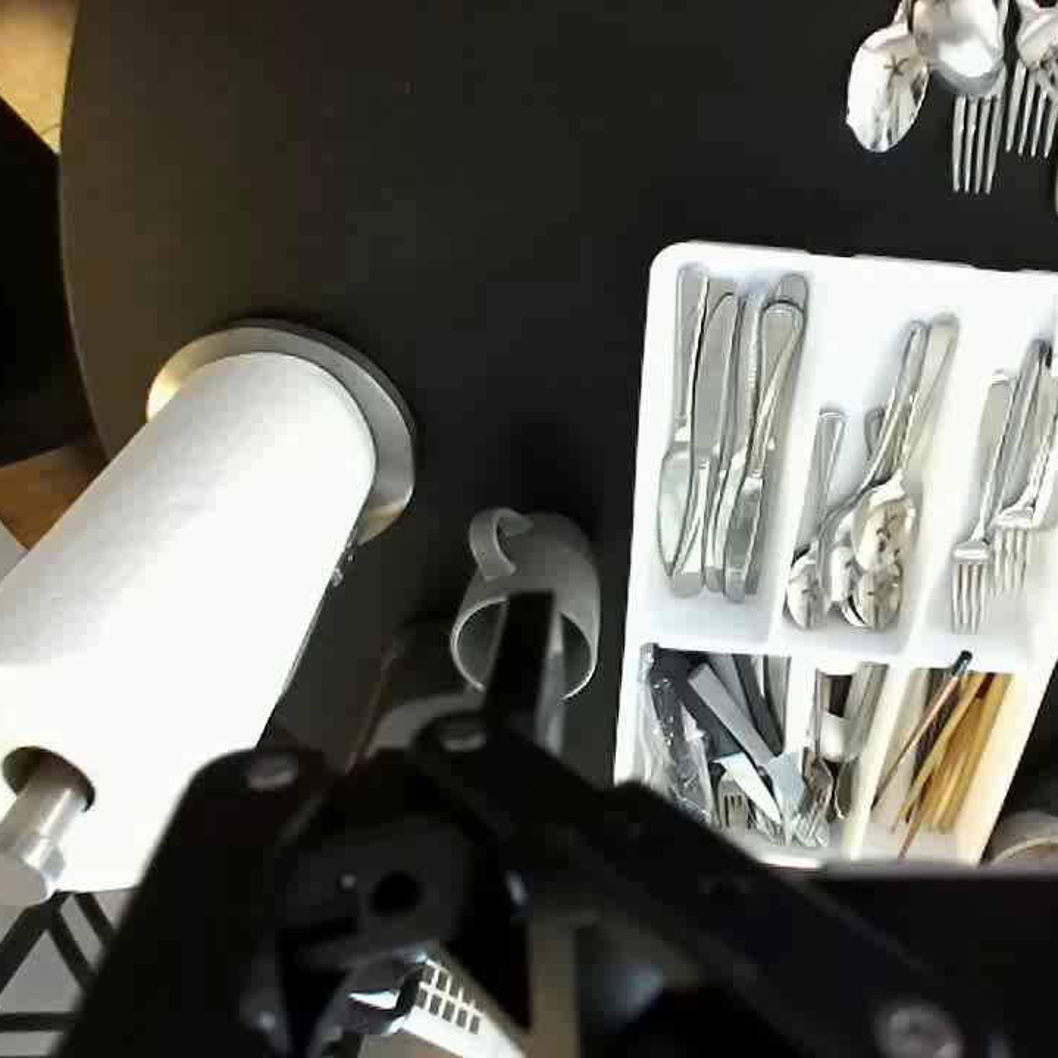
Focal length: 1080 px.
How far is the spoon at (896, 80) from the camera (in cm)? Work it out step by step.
True size ≈ 4.0 cm
Endpoints: (853, 66), (927, 90)
Apparent size = √((927 - 853)² + (90 - 66)²) = 78 px
Distance from the camera = focal length · true size / apparent size = 1080 · 4.0 / 78 = 55.4 cm
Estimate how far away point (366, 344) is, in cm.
65.7
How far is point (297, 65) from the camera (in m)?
0.56
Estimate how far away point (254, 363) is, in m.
0.63
